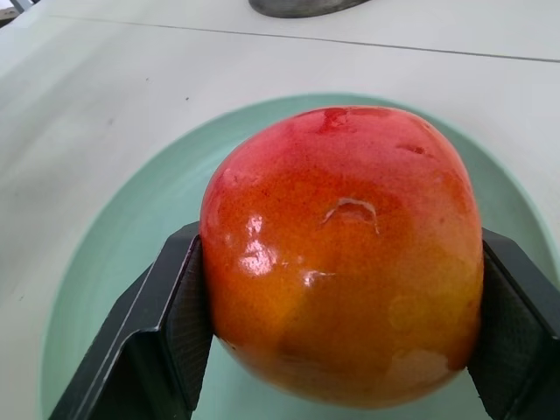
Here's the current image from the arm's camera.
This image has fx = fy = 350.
Give me the range from the camera to the spot at (339, 217). About 2.5 inches from the camera.
At what distance from the camera does the spot at (227, 129) appear? It's about 7.7 inches away.
Can you tell how much farther the camera is from the spot at (122, 255) than from the spot at (282, 246)? The spot at (122, 255) is 4.3 inches farther back.
